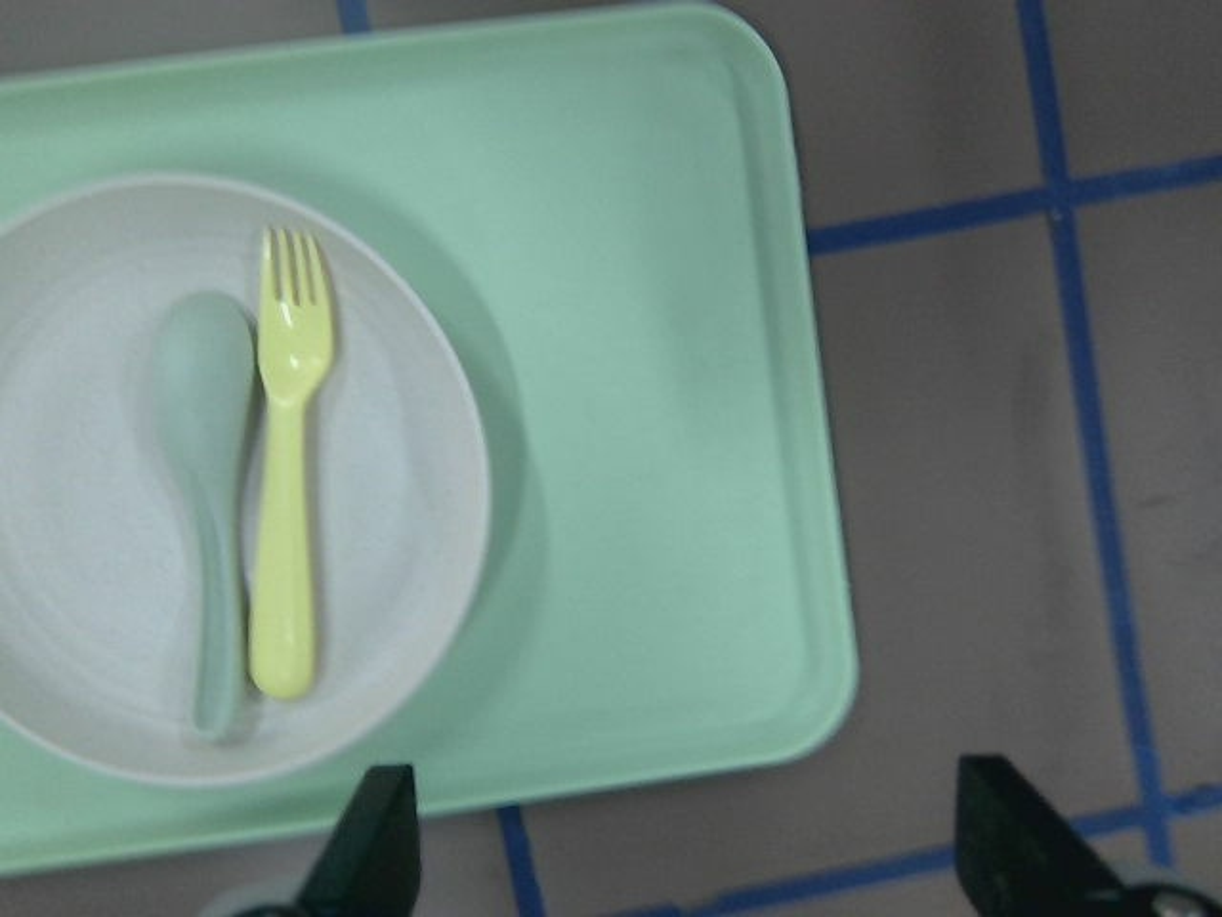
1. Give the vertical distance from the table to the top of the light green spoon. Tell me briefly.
Its top is 1.7 cm up.
